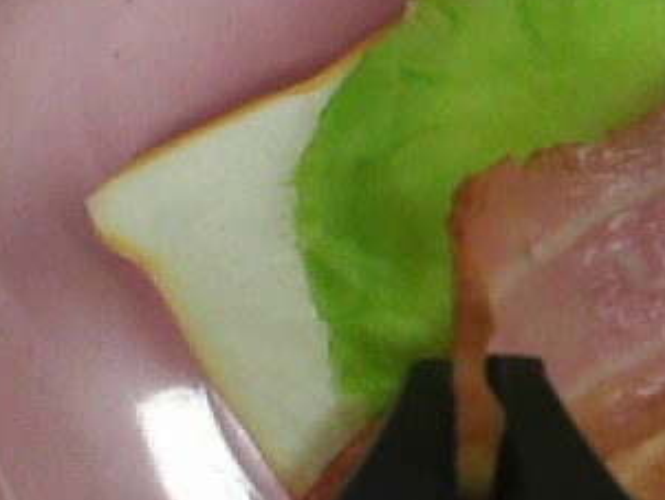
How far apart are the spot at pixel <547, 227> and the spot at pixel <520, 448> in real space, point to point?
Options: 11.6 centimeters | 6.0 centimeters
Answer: 6.0 centimeters
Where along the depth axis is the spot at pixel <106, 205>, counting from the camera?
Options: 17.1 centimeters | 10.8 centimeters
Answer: 17.1 centimeters
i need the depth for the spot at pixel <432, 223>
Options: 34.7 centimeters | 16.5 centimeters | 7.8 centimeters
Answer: 16.5 centimeters
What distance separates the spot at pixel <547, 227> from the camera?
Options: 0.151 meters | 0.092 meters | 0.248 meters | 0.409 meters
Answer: 0.151 meters
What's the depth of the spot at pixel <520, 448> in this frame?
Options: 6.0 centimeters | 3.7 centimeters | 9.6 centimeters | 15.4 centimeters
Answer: 9.6 centimeters
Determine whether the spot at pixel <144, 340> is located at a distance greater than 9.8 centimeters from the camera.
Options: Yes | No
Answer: Yes
